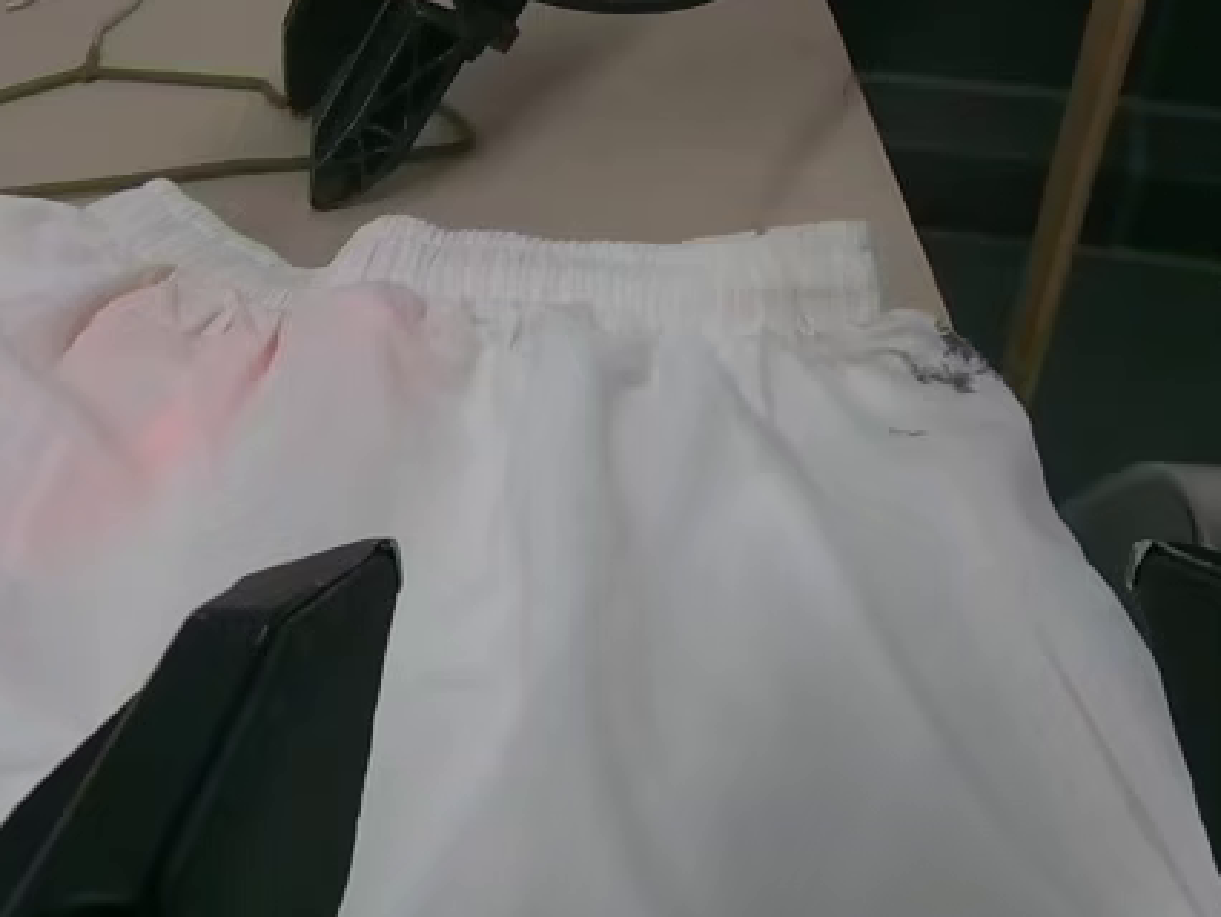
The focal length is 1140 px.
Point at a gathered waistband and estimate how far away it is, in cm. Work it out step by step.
Location: (789, 276)
Endpoints: (114, 239), (878, 283)
Span in pixels = √((878 − 114)² + (283 − 239)²) = 765 px
Real span ≈ 21.7 cm
Distance = focal length × real span ÷ span in pixels = 1140 × 21.7 ÷ 765 = 32.3 cm
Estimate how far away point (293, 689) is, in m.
0.076
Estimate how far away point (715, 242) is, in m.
0.302
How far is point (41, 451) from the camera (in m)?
0.277
